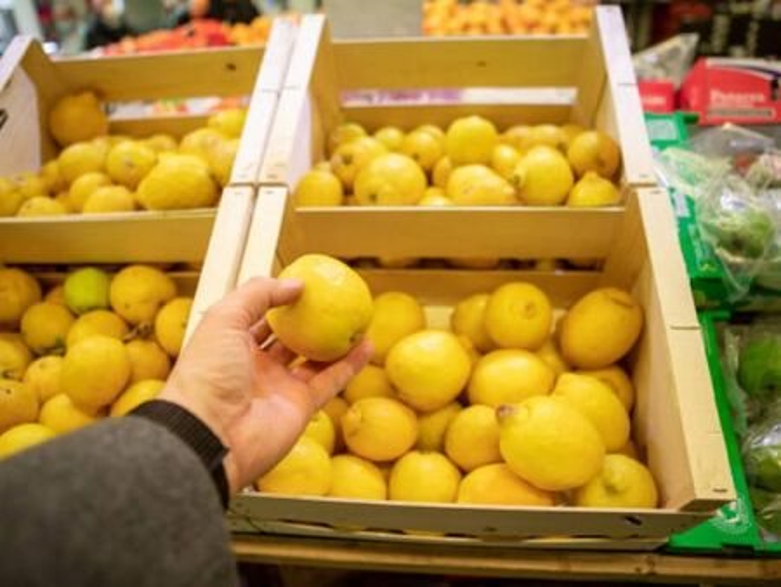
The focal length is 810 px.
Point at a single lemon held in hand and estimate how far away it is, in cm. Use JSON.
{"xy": [323, 309], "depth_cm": 56.7}
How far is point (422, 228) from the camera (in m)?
0.751
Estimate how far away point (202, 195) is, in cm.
79.9
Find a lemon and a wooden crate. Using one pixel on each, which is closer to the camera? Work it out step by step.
Lemon: at (549, 443), depth ~ 60.1 cm
Wooden crate: at (651, 363), depth ~ 68.2 cm
Comparison: 60.1 < 68.2
Answer: lemon
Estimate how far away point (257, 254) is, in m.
0.676
